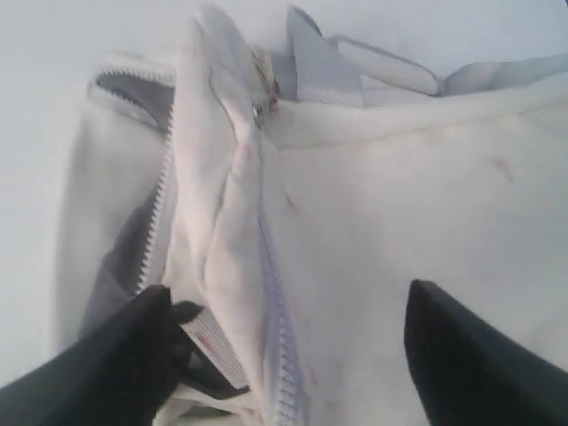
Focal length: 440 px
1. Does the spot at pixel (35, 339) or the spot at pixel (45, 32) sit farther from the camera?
the spot at pixel (45, 32)
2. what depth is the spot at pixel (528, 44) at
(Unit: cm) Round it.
53 centimeters
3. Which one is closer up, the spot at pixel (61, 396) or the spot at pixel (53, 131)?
the spot at pixel (61, 396)
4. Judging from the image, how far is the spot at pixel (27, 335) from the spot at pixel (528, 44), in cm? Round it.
58 centimeters
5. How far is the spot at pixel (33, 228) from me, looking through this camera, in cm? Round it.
28 centimeters
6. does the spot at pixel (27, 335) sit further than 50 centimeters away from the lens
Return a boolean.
false
